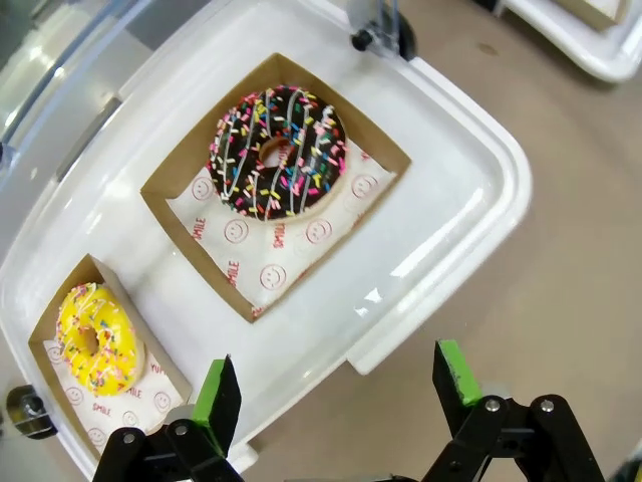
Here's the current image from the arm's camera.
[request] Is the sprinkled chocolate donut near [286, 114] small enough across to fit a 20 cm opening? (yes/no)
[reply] yes
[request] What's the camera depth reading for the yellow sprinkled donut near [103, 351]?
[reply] roughly 23.2 cm
